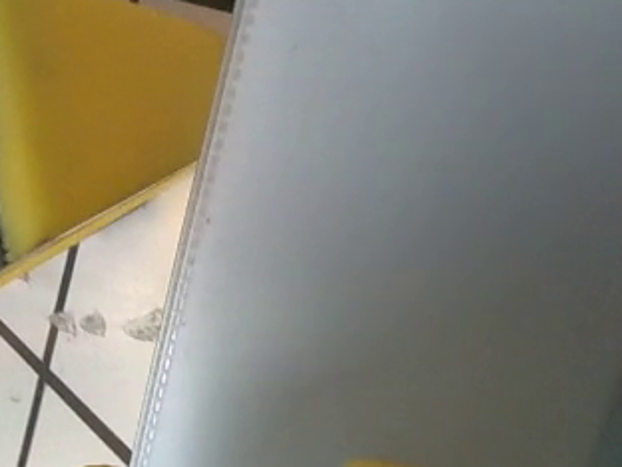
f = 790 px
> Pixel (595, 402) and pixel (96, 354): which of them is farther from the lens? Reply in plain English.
The more distant is pixel (96, 354).
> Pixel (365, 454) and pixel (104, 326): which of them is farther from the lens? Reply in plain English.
The more distant is pixel (104, 326).
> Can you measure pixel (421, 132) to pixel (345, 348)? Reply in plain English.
approx 2.6 centimetres
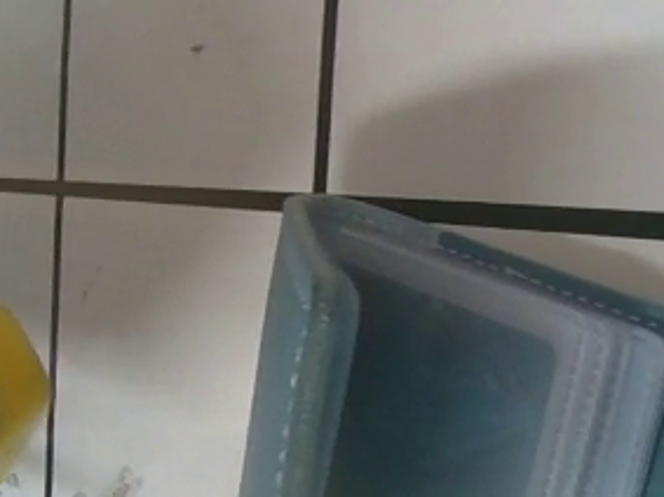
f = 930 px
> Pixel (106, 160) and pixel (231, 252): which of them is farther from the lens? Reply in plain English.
The more distant is pixel (106, 160).
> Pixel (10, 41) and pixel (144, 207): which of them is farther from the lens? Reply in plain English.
The more distant is pixel (10, 41).
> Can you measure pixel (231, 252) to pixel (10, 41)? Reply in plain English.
approx 11.6 centimetres
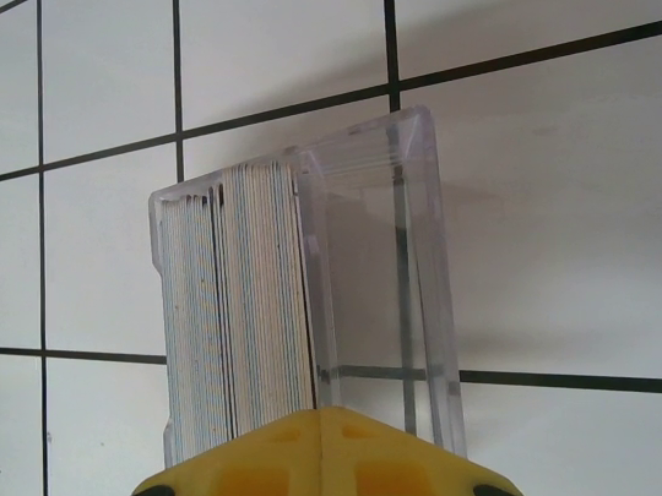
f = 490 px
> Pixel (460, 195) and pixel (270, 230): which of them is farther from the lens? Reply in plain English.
The more distant is pixel (460, 195).
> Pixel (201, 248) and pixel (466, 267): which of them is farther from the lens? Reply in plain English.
The more distant is pixel (466, 267).
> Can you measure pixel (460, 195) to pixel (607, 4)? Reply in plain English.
approx 6.8 centimetres
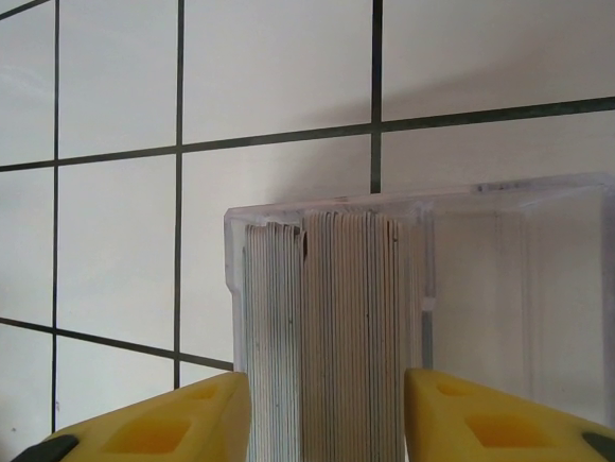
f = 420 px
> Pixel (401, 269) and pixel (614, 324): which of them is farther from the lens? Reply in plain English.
The more distant is pixel (614, 324).
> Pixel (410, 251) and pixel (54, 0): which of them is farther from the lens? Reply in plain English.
The more distant is pixel (54, 0).
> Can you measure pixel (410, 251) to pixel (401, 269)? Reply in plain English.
approx 0.4 centimetres
